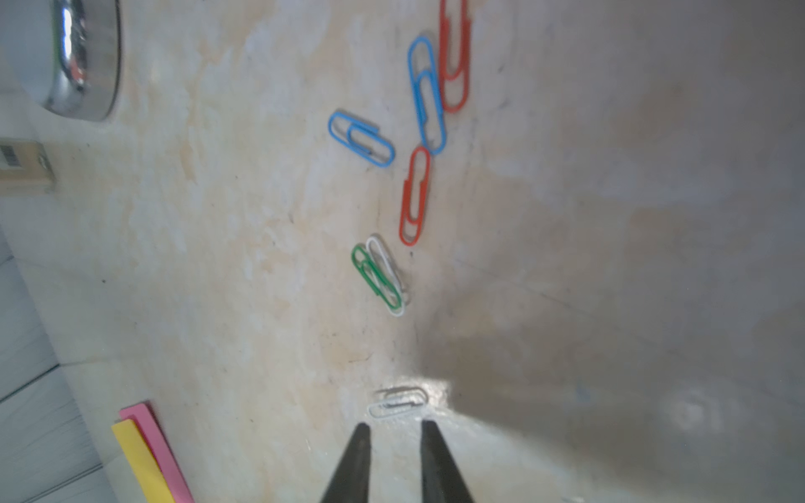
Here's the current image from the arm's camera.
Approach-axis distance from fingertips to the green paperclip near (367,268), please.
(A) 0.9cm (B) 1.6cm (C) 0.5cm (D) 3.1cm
(D)
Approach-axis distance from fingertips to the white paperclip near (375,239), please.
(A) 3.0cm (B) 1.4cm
(A)
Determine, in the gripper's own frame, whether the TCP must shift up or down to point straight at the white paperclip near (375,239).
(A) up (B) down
(A)
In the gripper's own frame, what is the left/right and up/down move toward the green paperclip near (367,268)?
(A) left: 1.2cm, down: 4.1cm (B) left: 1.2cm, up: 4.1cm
(B)
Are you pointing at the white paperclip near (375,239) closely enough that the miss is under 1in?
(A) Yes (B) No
(B)
